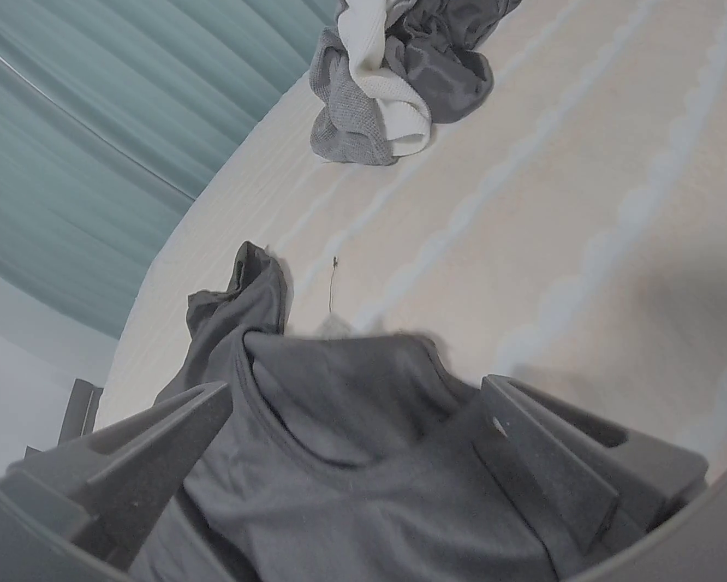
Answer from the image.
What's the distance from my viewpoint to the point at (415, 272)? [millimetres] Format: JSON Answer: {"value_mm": 168}
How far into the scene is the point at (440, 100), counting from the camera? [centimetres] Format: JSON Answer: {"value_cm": 19.3}
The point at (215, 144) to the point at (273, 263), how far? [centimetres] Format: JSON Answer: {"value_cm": 142.8}
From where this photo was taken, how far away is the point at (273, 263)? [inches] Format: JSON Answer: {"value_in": 10.3}
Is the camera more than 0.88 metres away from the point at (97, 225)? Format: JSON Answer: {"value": true}
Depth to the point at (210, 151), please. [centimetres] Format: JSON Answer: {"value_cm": 127.9}
